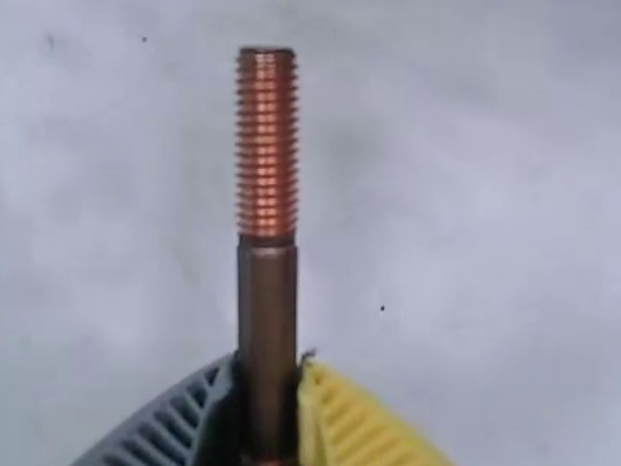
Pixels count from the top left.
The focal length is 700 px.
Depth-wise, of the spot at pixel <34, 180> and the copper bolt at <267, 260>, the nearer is the copper bolt at <267, 260>.
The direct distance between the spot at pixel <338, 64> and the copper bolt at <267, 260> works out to 6 cm.
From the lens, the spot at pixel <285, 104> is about 11 cm away.
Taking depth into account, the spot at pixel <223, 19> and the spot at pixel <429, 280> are 8 cm apart.
